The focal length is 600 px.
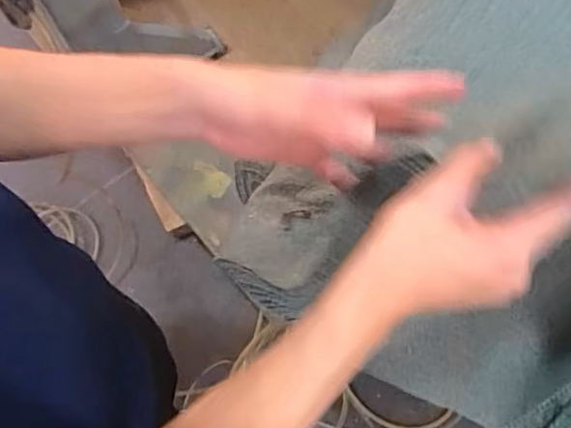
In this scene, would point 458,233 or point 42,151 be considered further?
point 42,151

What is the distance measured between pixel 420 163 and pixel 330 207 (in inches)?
5.86

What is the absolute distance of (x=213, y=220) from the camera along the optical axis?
4.349ft

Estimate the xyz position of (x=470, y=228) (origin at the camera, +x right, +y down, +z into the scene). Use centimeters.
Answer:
(10.4, 0.8, 33.7)

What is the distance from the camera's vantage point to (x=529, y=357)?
2.061 ft

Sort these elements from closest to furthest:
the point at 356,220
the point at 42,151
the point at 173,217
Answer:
1. the point at 356,220
2. the point at 42,151
3. the point at 173,217

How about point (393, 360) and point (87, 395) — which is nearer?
point (87, 395)

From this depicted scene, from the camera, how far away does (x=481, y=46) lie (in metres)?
0.578

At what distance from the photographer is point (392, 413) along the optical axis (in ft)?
4.744

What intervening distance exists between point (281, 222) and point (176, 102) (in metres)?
0.145

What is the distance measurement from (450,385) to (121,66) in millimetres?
469

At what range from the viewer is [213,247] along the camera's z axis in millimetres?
1300

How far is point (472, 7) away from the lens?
1.947ft

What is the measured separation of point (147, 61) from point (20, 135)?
0.105m

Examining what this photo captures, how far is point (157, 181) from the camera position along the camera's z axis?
1.369 m

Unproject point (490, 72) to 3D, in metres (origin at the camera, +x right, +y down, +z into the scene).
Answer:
(0.194, -0.133, 0.569)

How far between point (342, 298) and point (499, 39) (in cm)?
36.3

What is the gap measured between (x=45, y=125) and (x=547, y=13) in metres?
0.494

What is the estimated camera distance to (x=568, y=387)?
2.125ft

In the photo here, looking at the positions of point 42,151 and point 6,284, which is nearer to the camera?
point 6,284

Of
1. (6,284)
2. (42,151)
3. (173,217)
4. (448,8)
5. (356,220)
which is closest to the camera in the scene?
(6,284)

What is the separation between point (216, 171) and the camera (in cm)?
132.4

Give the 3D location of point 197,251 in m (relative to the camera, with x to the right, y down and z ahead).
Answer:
(-0.228, 0.099, 1.577)
